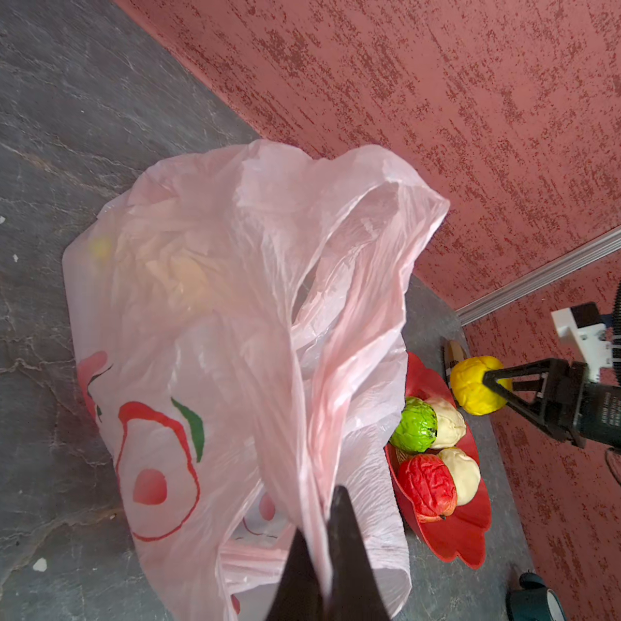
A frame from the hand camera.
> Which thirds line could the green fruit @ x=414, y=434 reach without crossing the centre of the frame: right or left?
right
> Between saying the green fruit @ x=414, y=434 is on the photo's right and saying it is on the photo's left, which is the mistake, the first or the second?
the second
